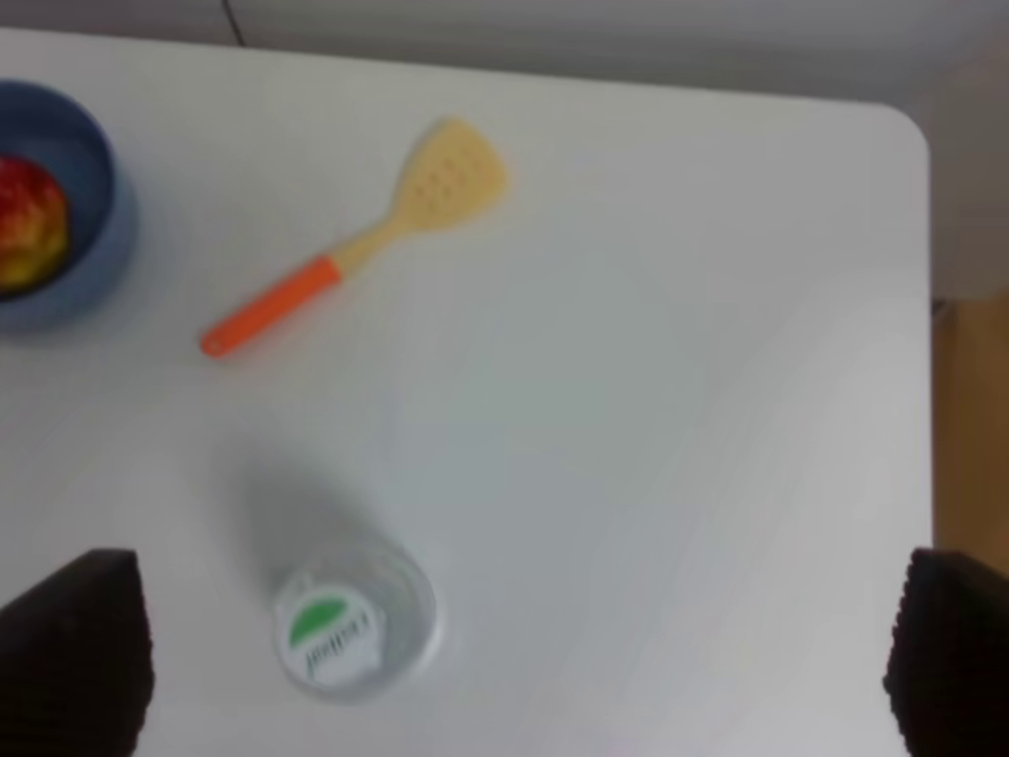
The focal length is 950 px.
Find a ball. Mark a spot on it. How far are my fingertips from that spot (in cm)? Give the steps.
Where the fingertips would meet: pixel (538, 628), depth: about 12.0 cm
Ball: pixel (32, 221), depth: about 45.2 cm
Ahead = object depth - fingertip depth = 45.2 - 12.0 = 33.2 cm
Right of the fingertips: about -22.5 cm
Down from the fingertips: about -10.7 cm
Total distance = sqrt(ahead^2 + right^2 + down^2) = sqrt(33.2^2 + (-22.5)^2 + (-10.7)^2) = 41.5 cm
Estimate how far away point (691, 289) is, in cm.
50.7
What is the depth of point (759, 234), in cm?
51.6
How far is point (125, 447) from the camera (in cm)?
47.3
